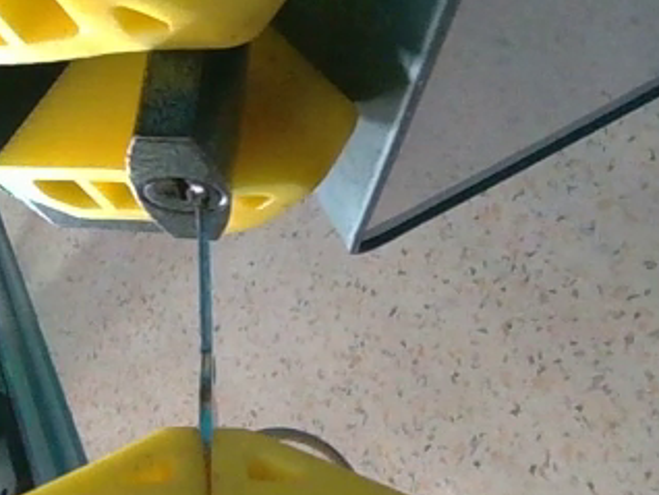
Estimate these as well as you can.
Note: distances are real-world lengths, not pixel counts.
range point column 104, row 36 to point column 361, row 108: 5 centimeters
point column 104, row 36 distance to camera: 10 centimeters
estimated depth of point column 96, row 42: 10 centimeters
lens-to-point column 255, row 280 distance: 36 centimeters
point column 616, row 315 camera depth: 25 centimeters
